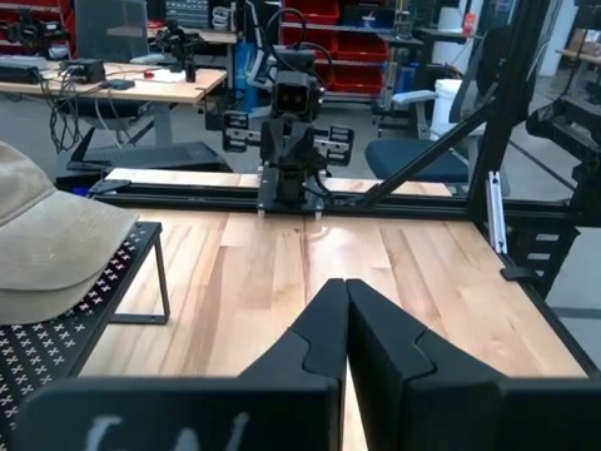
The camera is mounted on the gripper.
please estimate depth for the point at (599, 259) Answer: 2326 mm
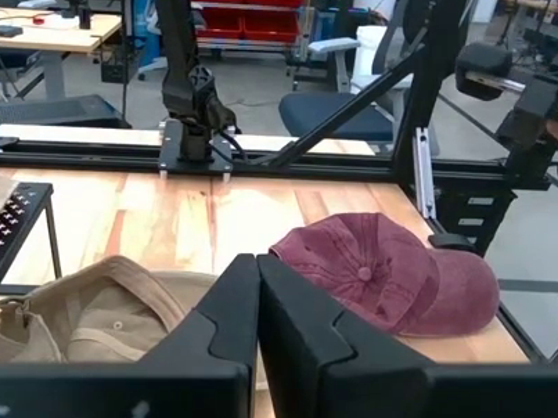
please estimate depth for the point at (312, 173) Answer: 820 mm
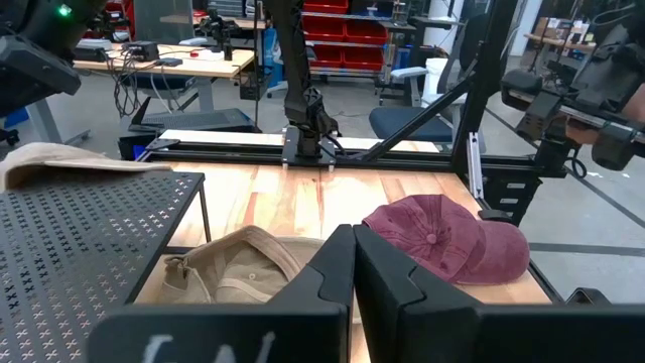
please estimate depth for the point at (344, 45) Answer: 4746 mm
